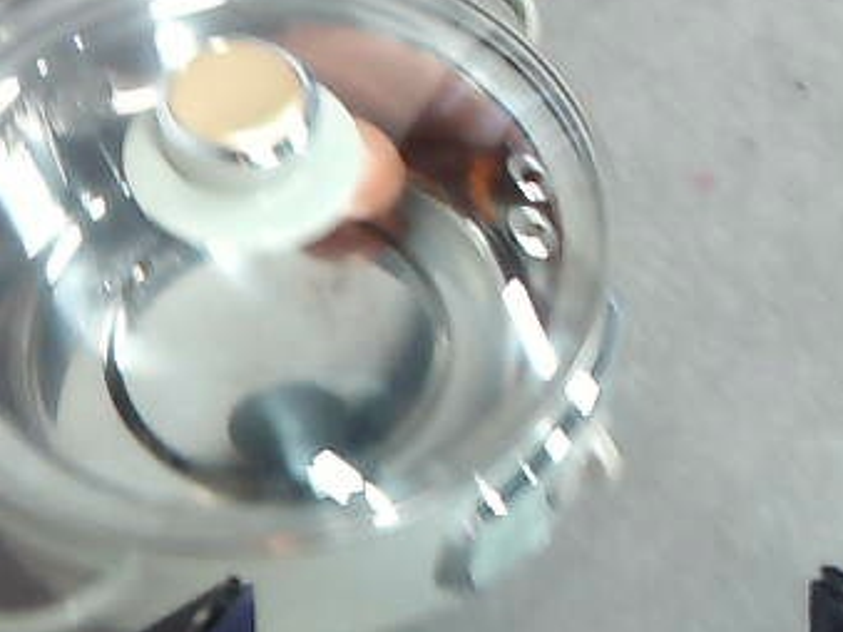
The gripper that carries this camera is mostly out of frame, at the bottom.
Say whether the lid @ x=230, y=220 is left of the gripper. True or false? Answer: true
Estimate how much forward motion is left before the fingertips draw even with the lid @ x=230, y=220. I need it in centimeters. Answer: Depth-wise, along the approach, the lid @ x=230, y=220 lies in front of the fingers by 21.5 cm.
